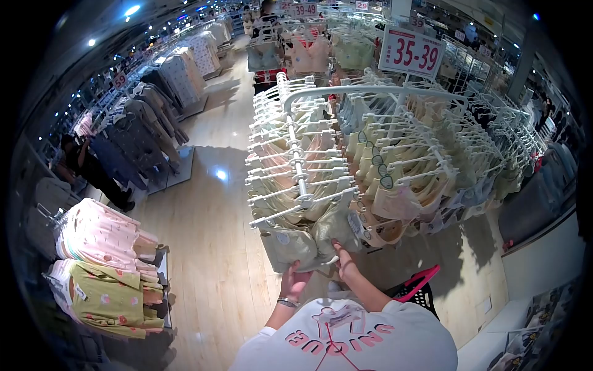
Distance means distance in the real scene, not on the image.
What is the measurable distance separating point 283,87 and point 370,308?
30.56 inches

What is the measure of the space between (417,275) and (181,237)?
2056mm

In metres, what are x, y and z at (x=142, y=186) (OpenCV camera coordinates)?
(-2.068, -0.069, 1.860)

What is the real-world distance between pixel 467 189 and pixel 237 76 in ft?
12.99

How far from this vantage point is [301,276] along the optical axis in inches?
20.72

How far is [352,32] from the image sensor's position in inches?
45.00

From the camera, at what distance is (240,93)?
2.85 meters

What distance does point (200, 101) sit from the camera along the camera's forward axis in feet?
8.64

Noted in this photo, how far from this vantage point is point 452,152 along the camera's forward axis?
0.59m

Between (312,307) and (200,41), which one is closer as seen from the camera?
(312,307)

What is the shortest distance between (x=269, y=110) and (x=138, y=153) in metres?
1.51

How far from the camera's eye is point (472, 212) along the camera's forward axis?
829 mm

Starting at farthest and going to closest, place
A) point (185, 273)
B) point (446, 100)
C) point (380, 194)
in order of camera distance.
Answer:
point (185, 273) → point (446, 100) → point (380, 194)

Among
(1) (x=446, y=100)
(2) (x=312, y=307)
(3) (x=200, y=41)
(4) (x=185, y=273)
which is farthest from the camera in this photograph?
(3) (x=200, y=41)

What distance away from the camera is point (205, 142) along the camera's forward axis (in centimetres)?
218.0

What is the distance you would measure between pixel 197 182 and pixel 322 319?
2093mm

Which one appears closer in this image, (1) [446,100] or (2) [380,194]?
(2) [380,194]

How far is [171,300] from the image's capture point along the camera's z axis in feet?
4.28

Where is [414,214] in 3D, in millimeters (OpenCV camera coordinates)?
(356, 69, 516)

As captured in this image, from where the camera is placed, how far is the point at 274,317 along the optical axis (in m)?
0.46

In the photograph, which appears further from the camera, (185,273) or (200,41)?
(200,41)

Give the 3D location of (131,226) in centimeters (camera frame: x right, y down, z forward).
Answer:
(-133.2, 27.5, 103.6)

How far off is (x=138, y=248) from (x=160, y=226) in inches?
25.71
